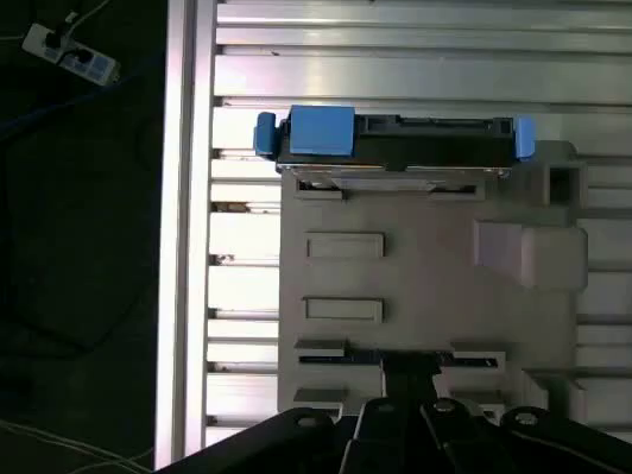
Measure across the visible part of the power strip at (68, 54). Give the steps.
Real span ≈ 24.2 cm
Edge pixels: (26, 35), (118, 77)
Span in the image = sqrt((118 - 26)^2 + (77 - 35)^2) = 101 px
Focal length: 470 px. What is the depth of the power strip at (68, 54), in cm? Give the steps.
Depth = focal length * real span / span in the image = 470 * 24.2 / 101 = 112.6 cm
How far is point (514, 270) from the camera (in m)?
0.22
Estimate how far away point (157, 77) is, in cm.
120.0
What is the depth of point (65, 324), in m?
1.17
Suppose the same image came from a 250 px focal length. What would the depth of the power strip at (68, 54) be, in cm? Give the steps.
Depth = focal length * real span / span in the image = 250 * 24.2 / 101 = 59.9 cm
